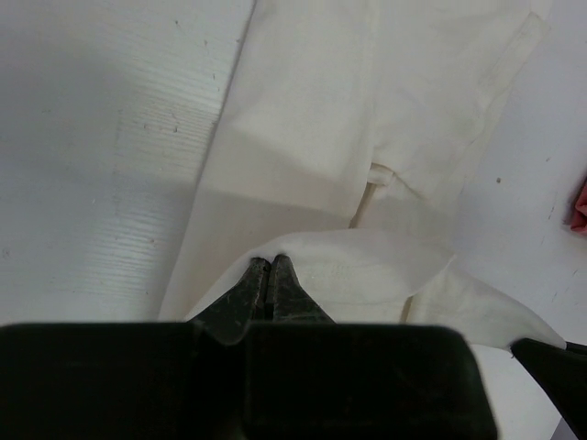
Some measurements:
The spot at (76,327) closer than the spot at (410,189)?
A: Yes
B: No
A
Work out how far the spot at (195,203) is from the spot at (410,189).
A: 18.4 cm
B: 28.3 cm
A
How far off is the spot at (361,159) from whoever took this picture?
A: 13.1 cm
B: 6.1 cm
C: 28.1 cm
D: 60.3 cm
C
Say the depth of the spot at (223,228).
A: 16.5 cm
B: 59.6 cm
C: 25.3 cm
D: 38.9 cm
C
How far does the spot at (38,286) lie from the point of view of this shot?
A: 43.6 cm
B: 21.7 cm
B
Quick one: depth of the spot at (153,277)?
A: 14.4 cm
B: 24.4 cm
B
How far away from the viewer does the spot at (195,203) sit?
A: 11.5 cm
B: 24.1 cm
B
